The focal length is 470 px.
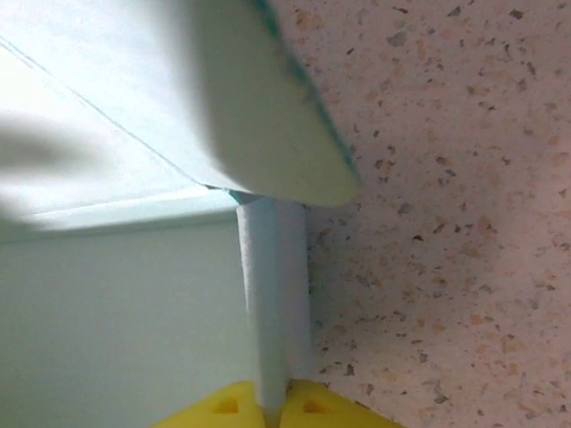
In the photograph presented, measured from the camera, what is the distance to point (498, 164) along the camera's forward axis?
11.7 cm

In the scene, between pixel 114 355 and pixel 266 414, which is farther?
pixel 114 355

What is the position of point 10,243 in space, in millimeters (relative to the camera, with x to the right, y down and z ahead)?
(-86, 9, 143)

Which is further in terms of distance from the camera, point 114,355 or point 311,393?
point 114,355

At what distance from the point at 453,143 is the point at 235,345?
0.075 meters

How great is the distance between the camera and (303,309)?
11.9cm

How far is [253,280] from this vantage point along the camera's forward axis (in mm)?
80

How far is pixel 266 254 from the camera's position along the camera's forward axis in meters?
0.081

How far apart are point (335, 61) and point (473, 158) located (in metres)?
0.043

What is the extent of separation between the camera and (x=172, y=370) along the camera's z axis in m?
0.125

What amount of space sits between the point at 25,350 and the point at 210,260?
0.073 meters

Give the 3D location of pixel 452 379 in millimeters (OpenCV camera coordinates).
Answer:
(43, 43, 121)

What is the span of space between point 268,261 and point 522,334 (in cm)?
7.3

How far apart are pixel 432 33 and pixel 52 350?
14.0 centimetres

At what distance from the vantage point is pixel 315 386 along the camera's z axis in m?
0.087

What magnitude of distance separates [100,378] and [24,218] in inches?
2.00

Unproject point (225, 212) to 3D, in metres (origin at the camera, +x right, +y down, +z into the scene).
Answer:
(-0.015, 0.000, 0.113)

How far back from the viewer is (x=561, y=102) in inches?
4.42

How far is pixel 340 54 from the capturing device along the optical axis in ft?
0.416

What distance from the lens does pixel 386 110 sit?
0.124 metres
